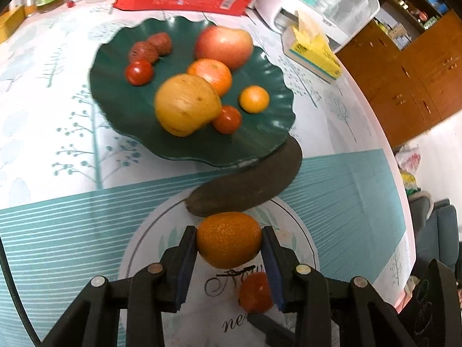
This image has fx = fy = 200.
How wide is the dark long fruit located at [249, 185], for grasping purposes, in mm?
approx. 34 mm
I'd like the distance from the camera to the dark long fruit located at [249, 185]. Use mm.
approx. 155 mm
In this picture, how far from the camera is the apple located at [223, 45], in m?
approx. 0.171 m
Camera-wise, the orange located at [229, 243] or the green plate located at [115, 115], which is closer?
the orange
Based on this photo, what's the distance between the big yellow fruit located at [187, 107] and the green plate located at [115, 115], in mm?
approx. 61 mm
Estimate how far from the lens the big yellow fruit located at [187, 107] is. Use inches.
approx. 5.4 in
